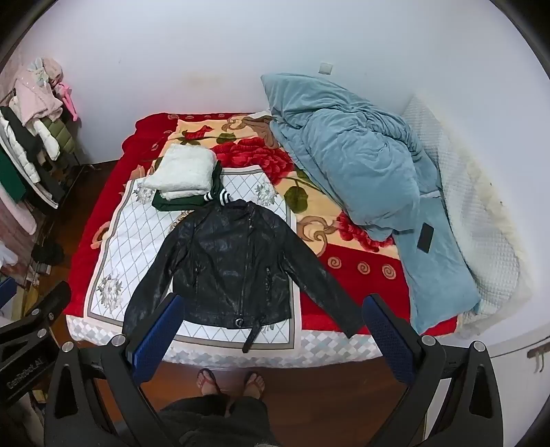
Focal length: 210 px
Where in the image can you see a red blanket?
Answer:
(x=364, y=272)
